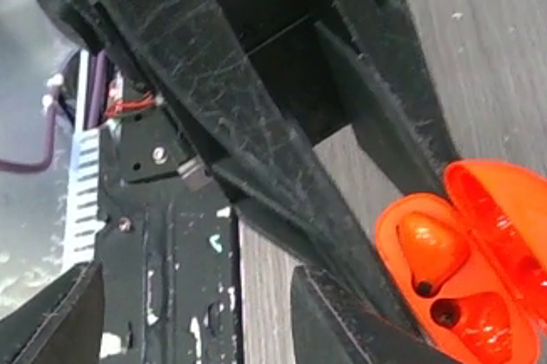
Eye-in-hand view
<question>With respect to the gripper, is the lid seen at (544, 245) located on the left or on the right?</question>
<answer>Looks like right.</answer>
